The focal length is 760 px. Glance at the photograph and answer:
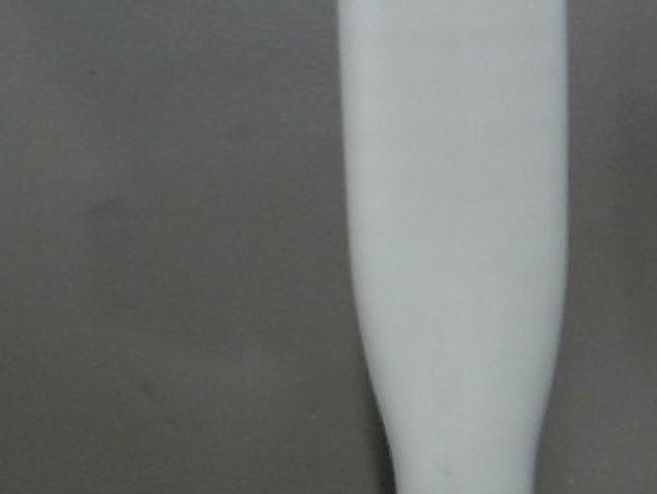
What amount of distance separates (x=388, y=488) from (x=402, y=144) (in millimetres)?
163

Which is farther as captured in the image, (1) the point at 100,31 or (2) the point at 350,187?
(1) the point at 100,31

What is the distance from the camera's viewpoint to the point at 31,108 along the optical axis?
0.240 m

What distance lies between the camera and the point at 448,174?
0.363 ft

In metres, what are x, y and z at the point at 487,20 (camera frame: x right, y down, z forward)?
(0.023, -0.033, 0.108)

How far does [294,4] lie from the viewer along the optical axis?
0.229m

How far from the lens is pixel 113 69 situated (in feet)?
0.775

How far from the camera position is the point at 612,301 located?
23.4cm

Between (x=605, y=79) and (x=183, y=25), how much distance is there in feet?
0.430

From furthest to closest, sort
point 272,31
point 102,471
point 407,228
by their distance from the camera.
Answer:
point 102,471 > point 272,31 > point 407,228

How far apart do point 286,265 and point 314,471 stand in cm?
6.7

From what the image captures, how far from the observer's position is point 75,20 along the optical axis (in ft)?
0.771

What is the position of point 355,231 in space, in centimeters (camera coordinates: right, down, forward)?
(0.4, -0.3, 12.1)

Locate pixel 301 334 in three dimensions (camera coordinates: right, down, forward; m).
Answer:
(-0.008, 0.027, 0.243)

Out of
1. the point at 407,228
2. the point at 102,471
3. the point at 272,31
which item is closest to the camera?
the point at 407,228

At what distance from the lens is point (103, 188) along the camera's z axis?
0.792 ft

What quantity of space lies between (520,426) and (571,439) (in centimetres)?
13.6

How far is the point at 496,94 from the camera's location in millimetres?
109

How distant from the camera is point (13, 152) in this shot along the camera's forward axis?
9.53 inches

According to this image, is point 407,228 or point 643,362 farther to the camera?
point 643,362

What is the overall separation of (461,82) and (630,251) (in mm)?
146

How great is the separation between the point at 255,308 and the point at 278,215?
0.030 m
